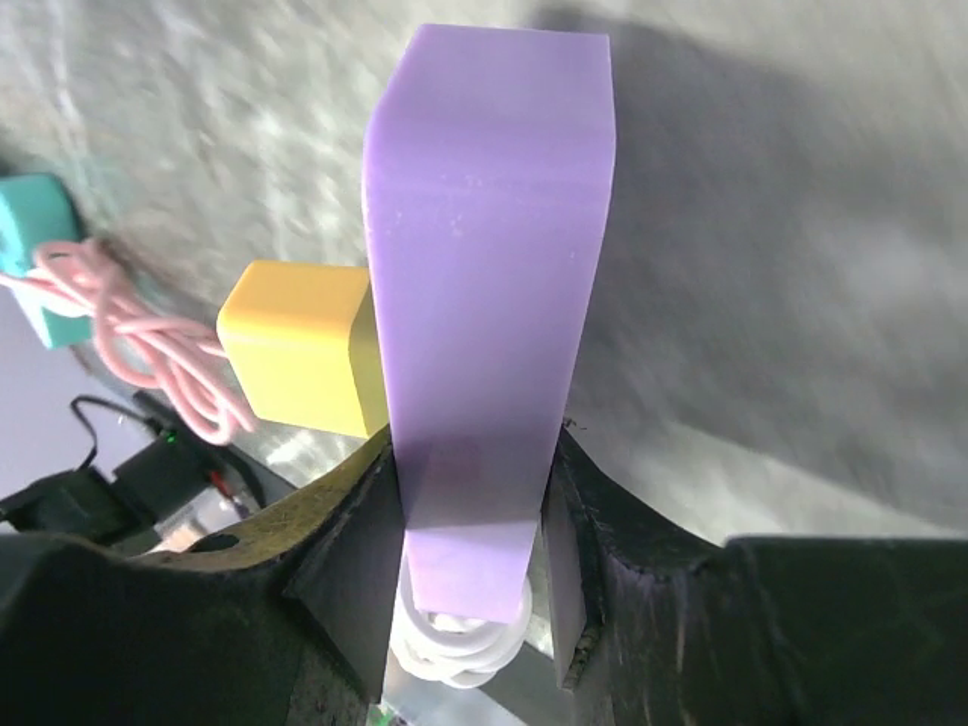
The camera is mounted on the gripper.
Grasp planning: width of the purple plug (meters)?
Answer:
0.03
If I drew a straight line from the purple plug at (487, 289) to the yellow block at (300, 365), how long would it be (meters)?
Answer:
0.07
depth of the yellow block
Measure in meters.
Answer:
0.13
